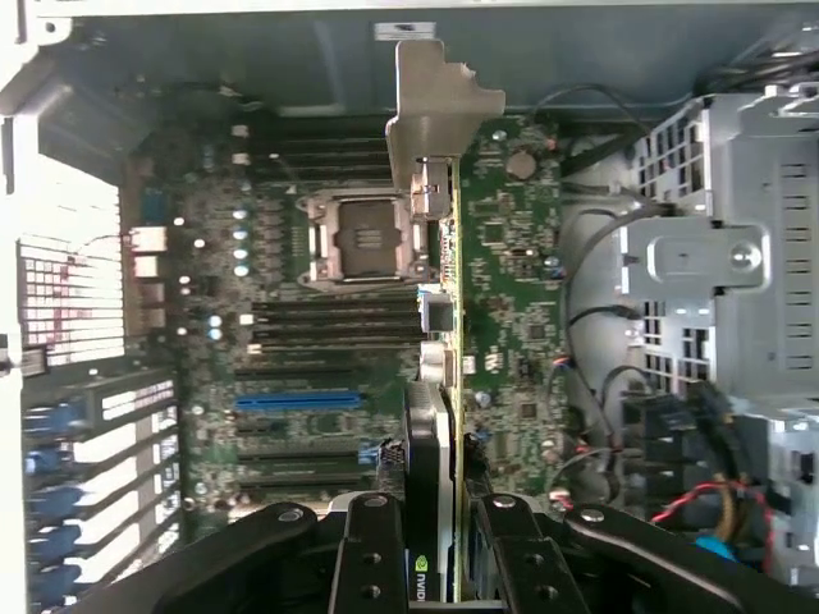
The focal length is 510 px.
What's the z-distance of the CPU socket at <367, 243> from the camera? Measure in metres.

The camera is 0.368m from the CPU socket at <367, 243>.

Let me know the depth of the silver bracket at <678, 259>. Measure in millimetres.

The camera is 294mm from the silver bracket at <678, 259>.

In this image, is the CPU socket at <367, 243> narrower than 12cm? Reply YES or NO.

YES

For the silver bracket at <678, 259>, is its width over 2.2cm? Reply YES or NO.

YES

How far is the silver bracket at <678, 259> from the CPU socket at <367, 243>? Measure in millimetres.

roughly 203mm

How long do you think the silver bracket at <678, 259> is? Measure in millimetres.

About 88mm.

